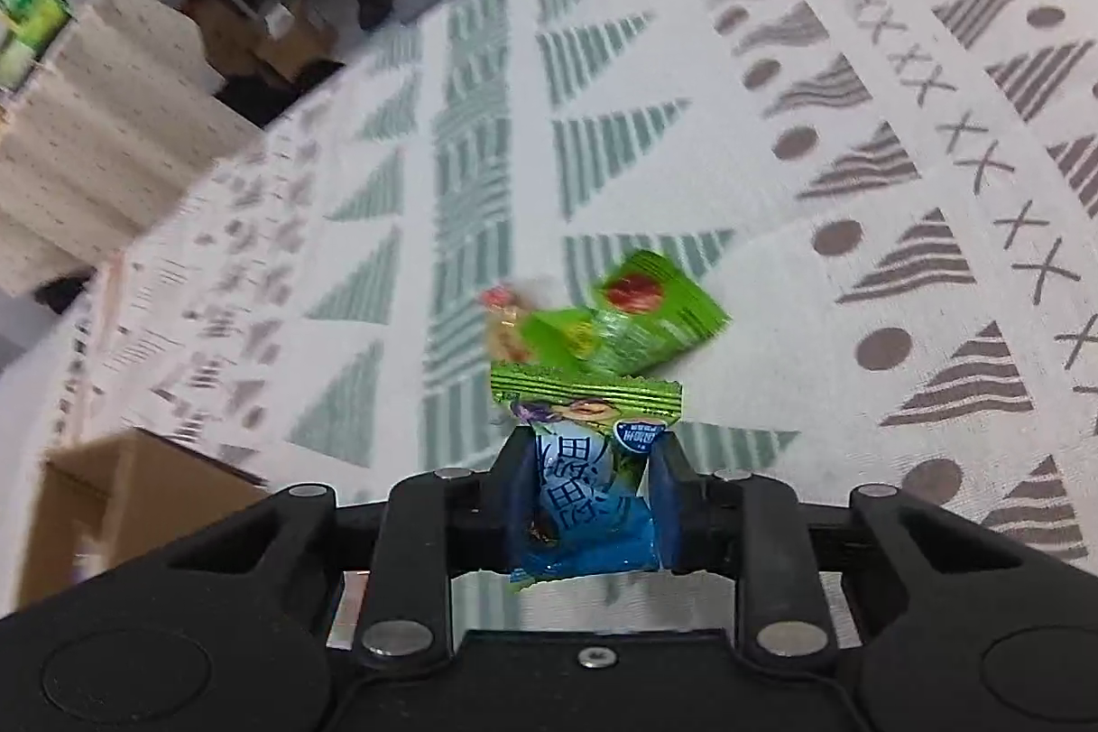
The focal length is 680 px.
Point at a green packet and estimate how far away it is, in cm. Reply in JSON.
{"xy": [650, 312], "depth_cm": 22.2}
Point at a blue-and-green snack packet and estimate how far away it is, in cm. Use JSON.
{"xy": [595, 427], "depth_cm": 13.8}
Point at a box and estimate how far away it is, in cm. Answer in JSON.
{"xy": [124, 484], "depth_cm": 20.5}
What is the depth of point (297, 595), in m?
0.066
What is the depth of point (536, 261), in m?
0.290
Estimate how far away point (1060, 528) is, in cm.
13.3
